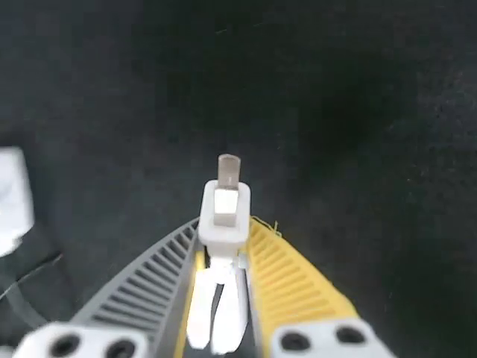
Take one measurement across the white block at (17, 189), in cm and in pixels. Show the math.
True span ≈ 6.6 cm
Edge pixels: (17, 147), (17, 247)
Apparent span = 247 - 147 = 100 px
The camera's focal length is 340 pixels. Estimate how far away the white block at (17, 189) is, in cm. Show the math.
Distance from the camera = focal length * true span / apparent span = 340 * 6.6 / 100 = 22.4 cm
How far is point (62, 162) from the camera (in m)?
0.198
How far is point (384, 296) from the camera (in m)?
0.172
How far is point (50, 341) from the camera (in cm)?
7.1
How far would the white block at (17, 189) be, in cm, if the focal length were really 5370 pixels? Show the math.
Distance from the camera = focal length * true span / apparent span = 5370 * 6.6 / 100 = 354.4 cm
